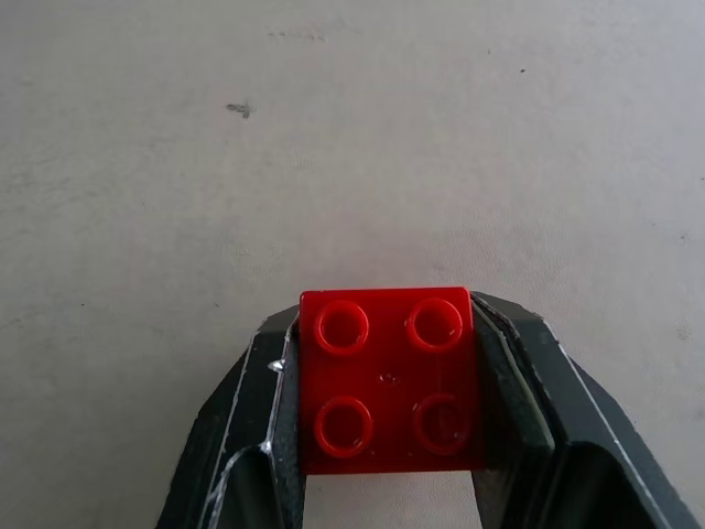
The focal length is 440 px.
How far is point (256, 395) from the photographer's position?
65 millimetres

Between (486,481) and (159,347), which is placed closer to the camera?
(486,481)

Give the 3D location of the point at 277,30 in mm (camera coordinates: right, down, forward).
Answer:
(-24, -80, 145)

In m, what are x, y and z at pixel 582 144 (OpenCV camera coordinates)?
(0.070, -0.036, 0.127)

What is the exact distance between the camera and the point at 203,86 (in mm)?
137

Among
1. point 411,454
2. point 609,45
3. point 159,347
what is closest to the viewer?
point 411,454

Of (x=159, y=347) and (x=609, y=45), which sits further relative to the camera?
(x=609, y=45)

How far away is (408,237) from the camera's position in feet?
0.39

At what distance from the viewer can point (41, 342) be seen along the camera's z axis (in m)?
0.11

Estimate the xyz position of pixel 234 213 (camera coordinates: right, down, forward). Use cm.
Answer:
(-3.2, -1.5, 12.1)

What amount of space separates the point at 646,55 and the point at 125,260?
0.17m

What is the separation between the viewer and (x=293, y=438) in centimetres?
7.1

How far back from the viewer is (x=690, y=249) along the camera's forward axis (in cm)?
11.5

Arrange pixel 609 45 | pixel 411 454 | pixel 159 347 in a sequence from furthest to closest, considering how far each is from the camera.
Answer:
1. pixel 609 45
2. pixel 159 347
3. pixel 411 454

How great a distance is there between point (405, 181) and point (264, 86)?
0.06m

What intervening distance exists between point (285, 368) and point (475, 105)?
0.340ft

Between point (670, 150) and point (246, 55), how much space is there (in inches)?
5.28

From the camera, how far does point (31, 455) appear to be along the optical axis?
9.3 cm

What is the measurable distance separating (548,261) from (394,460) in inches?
2.87

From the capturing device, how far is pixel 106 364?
10.4cm

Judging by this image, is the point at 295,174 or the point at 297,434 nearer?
the point at 297,434

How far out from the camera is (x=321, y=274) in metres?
0.12
